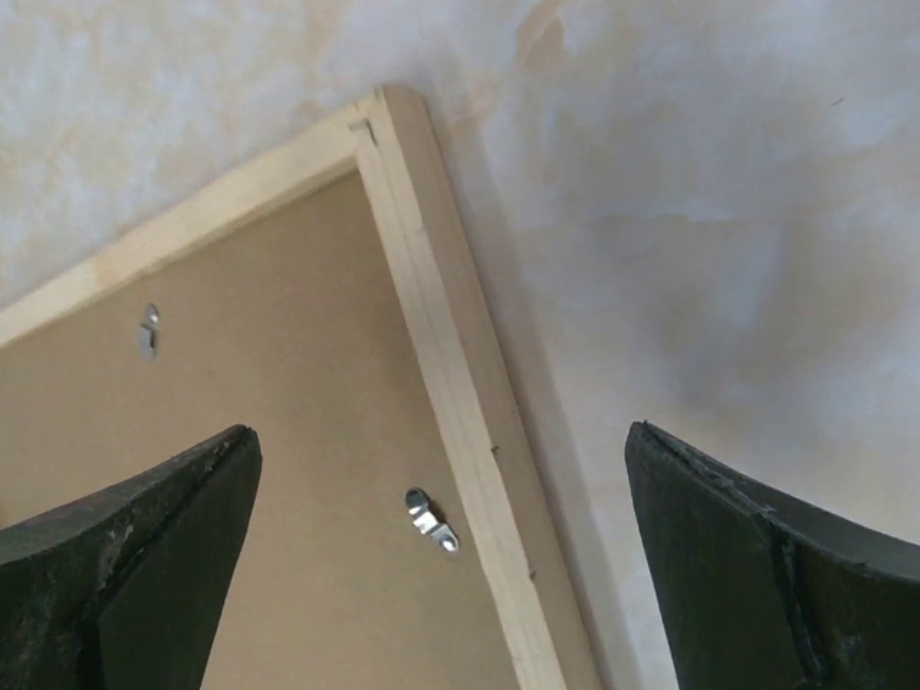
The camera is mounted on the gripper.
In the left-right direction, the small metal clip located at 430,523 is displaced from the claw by 0.2 in to the left.
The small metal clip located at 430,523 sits 7.8 in from the camera.
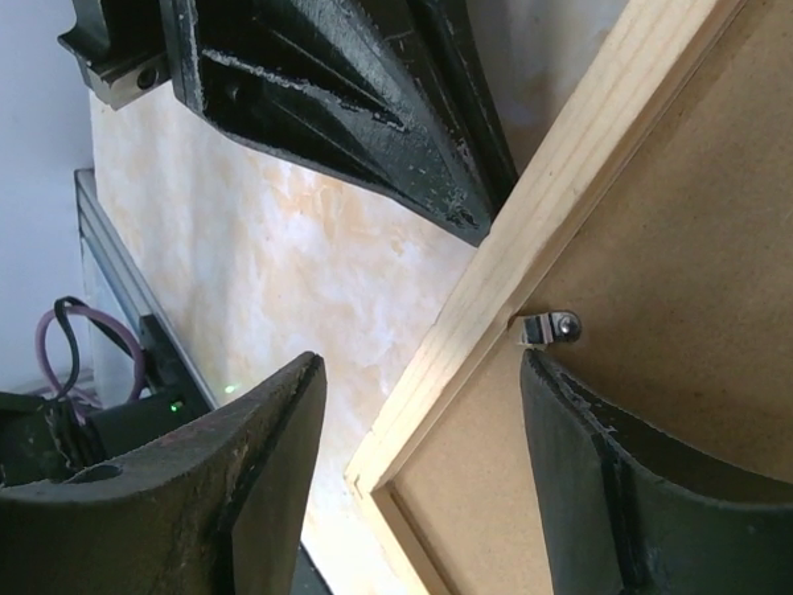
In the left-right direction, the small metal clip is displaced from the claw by 1.2 in to the right.
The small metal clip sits 5.7 in from the camera.
